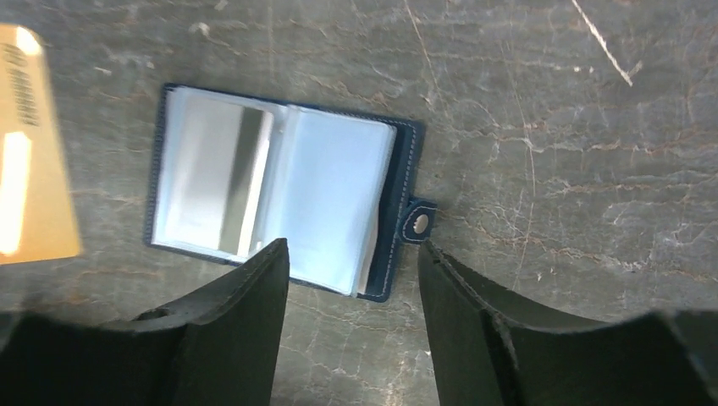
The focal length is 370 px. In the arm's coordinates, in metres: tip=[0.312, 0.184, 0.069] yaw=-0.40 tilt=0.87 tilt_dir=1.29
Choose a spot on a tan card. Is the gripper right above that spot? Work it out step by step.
Tan card: pixel (38, 223)
Going straight down, the gripper lands at: (366, 233)
Gap right in the image ≈ -0.110 m
Gap up in the image ≈ 0.011 m
Image right, in the arm's axes = (cos(yaw), sin(yaw)) = (cos(-0.40), sin(-0.40)) = (0.921, -0.389)
Image up, in the arm's axes = (-sin(yaw), cos(yaw)) = (0.389, 0.921)
Move = gap right × image right + gap up × image up = -0.110 × (0.921, -0.389) + 0.011 × (0.389, 0.921) = (-0.097, 0.053) m
Goal = tip + move = (0.312, 0.184) + (-0.097, 0.053) = (0.215, 0.237) m
Distance to move = √((-0.097)² + 0.053²) = 0.111 m
Lined up (within 0.02 m)? 0.111 ≥ 0.02, so no
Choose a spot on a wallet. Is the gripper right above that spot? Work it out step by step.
Wallet: pixel (275, 169)
Going straight down, the gripper lands at: (366, 233)
Gap right in the image ≈ -0.053 m
Gap up in the image ≈ 0.035 m
Image right, in the arm's axes = (cos(yaw), sin(yaw)) = (cos(-0.40), sin(-0.40)) = (0.921, -0.389)
Image up, in the arm's axes = (-sin(yaw), cos(yaw)) = (0.389, 0.921)
Move = gap right × image right + gap up × image up = -0.053 × (0.921, -0.389) + 0.035 × (0.389, 0.921) = (-0.035, 0.053) m
Goal = tip + move = (0.312, 0.184) + (-0.035, 0.053) = (0.277, 0.237) m
Distance to move = √((-0.035)² + 0.053²) = 0.064 m
Lined up (within 0.02 m)? 0.064 ≥ 0.02, so no
